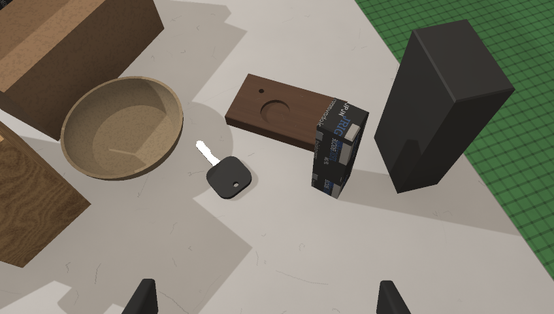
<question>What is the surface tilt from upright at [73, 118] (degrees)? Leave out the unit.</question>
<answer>13</answer>
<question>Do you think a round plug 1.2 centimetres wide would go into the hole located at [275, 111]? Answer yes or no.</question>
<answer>yes</answer>
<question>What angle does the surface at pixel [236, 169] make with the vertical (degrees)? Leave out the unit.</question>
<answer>90</answer>
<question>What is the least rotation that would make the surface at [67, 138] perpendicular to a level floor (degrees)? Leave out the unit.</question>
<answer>13</answer>
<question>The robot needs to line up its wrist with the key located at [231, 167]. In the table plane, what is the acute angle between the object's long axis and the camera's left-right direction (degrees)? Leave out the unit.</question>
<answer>49</answer>
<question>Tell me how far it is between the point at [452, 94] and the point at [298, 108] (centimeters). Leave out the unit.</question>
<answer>12.9</answer>
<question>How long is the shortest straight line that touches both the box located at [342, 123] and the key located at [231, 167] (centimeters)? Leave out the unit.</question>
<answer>4.2</answer>
